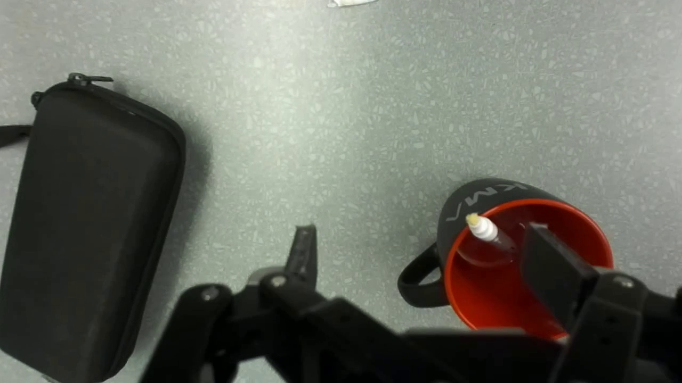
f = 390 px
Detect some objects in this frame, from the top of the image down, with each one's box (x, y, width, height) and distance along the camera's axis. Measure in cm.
black zipper case: [0, 73, 185, 310]; 26.1 cm
black and red mug: [398, 178, 215, 161]; 26.3 cm
white object: [466, 213, 50, 39]; 18.8 cm

